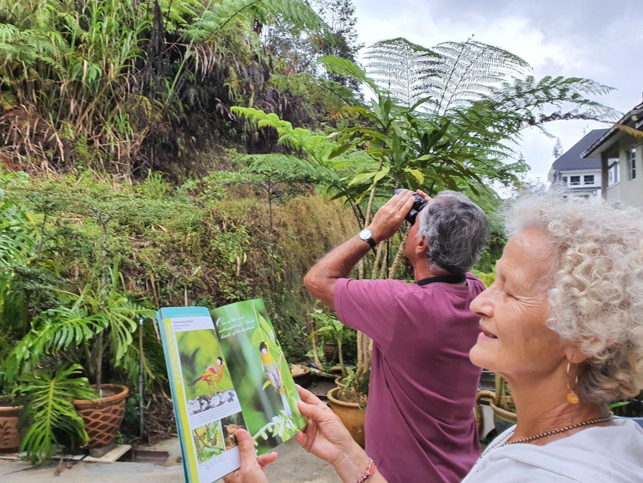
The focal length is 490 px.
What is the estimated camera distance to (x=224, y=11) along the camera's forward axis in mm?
6324

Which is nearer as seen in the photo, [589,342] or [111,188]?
[589,342]

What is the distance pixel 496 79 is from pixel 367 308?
2.70 meters

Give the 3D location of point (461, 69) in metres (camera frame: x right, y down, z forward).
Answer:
(1.03, -1.26, 3.62)

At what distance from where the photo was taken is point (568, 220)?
0.95m

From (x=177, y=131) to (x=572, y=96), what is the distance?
15.7ft

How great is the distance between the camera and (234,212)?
197 inches

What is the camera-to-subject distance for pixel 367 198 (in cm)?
349

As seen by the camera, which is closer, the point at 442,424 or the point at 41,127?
the point at 442,424

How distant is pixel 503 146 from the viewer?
3379mm

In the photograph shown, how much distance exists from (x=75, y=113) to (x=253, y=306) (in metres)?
5.61

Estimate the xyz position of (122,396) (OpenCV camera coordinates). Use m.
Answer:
(-1.33, 1.03, 3.28)

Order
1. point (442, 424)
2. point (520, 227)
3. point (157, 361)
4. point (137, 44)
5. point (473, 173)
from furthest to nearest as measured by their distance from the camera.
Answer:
point (137, 44) → point (157, 361) → point (473, 173) → point (442, 424) → point (520, 227)

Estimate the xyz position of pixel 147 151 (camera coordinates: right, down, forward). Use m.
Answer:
(-2.17, -1.12, 6.12)

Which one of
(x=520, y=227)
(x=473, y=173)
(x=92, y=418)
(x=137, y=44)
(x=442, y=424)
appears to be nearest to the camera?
(x=520, y=227)

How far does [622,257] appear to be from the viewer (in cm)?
87

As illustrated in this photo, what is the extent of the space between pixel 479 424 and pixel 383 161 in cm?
197

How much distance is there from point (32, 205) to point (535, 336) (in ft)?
11.6

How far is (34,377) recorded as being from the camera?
121 inches

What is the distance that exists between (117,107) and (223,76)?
1.58m

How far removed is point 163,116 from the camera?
629cm

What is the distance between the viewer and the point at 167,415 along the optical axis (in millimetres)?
3773

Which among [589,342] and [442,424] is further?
[442,424]
